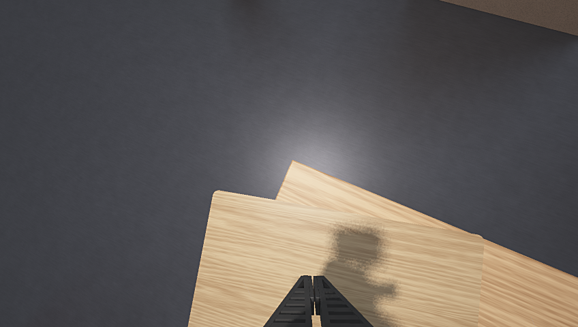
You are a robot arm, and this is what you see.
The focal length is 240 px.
How much is the distance from the point at (218, 136) to the point at (18, 139) (mm)?
around 1145 millimeters
How much is the distance from the point at (315, 269) to the point at (75, 142) (mm)?
around 1483 millimeters
How much is the distance from the point at (27, 244) to the point at (416, 42) (mm)?
around 2130 millimeters
Is distance camera to the point at (27, 244) smaller than 600 millimeters? Write 1 for yes and 0 for no.
0
Now determine: the point at (218, 136) or the point at (315, 269), which is farther from the camera?
the point at (218, 136)
In terms of distance to the camera, which is greater: the point at (416, 42) or the point at (75, 142)?
the point at (75, 142)
Where along the depth axis is the point at (527, 45), counting from the camera (mm)?
around 1019 millimeters
How far into the scene is the point at (18, 139), counting from the camera (mm)?
around 1325 millimeters
